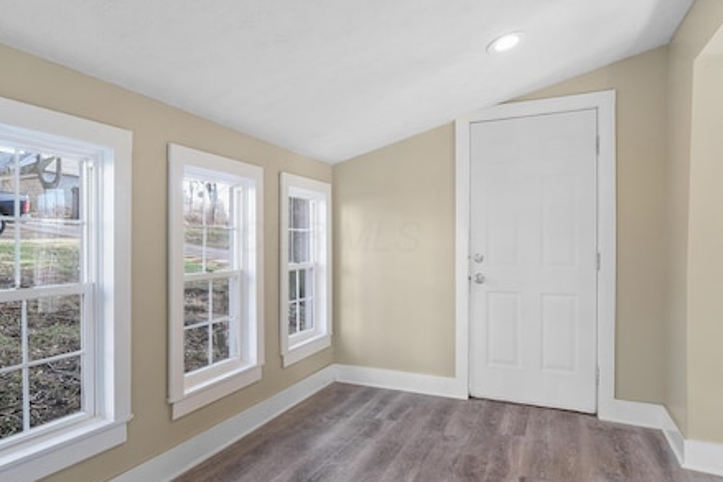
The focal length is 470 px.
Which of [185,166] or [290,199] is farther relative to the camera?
[290,199]

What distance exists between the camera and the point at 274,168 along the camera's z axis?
331cm

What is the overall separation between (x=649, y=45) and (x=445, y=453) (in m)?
2.88

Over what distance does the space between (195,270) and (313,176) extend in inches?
58.8

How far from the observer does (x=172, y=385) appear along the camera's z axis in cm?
234

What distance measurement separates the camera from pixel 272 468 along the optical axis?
2533mm

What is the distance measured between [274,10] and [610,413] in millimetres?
3322

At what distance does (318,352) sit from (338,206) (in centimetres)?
129

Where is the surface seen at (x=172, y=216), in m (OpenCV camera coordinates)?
(-0.99, -0.13, 2.33)

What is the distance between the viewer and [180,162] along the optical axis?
237cm

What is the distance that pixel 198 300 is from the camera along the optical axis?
273cm

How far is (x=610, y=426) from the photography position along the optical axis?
3.32 metres

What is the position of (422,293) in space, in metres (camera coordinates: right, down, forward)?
(0.48, 0.43, 3.94)

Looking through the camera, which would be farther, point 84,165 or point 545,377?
point 545,377

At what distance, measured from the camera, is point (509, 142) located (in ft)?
12.0

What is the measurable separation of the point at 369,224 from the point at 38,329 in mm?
2718

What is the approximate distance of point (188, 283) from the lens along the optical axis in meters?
2.64

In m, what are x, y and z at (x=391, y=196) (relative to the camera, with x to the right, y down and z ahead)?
(0.23, -0.38, 4.01)

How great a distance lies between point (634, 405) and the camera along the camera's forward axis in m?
3.37

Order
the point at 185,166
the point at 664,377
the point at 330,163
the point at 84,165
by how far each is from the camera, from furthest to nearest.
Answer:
the point at 330,163, the point at 664,377, the point at 185,166, the point at 84,165

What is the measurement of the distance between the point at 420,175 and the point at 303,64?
1804 millimetres

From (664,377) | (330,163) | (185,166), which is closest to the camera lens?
(185,166)

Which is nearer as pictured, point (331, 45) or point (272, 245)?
point (331, 45)
